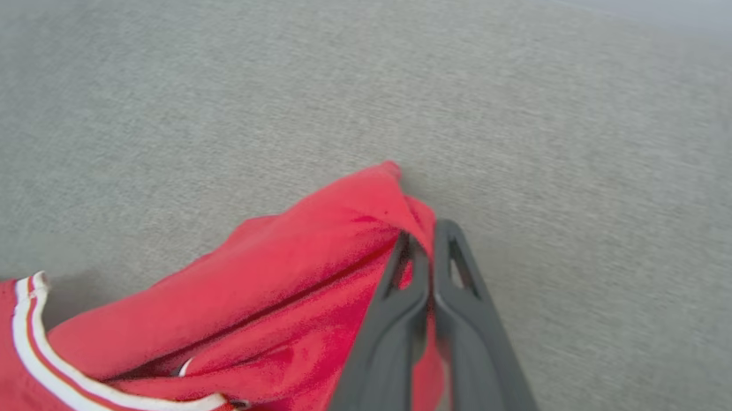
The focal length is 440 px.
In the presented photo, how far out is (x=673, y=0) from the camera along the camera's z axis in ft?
1.200

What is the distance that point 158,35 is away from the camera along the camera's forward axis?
313 mm

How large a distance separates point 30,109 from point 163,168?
0.386ft

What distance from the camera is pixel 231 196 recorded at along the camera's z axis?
0.829 feet

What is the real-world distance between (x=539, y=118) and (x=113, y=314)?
0.225 meters

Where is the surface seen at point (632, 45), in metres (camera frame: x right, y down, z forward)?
(0.168, -0.102, 0.252)

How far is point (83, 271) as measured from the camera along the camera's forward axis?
0.255m

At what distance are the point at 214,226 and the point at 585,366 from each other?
0.204m

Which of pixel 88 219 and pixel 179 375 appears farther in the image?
pixel 88 219

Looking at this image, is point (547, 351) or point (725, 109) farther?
point (725, 109)

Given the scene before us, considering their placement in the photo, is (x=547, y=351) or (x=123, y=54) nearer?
(x=547, y=351)

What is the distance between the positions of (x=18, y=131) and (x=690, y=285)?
40.8 cm

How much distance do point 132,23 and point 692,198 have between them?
1.240 feet

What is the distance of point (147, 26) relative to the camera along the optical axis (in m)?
0.320

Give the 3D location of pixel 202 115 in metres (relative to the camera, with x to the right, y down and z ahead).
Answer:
(-0.099, -0.055, 0.277)

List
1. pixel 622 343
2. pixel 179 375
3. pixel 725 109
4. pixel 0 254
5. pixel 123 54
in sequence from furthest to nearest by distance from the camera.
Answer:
pixel 123 54 > pixel 0 254 > pixel 725 109 > pixel 622 343 > pixel 179 375

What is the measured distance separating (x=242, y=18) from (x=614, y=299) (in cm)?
29.1

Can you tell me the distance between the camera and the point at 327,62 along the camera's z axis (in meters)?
0.278

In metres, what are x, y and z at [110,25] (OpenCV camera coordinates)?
(-0.180, -0.129, 0.327)

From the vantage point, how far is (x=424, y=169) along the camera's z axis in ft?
0.777

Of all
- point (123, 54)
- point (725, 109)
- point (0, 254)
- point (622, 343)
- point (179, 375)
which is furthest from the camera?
point (123, 54)

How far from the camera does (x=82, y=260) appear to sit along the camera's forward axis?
10.14 inches

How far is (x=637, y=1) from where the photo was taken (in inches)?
15.10
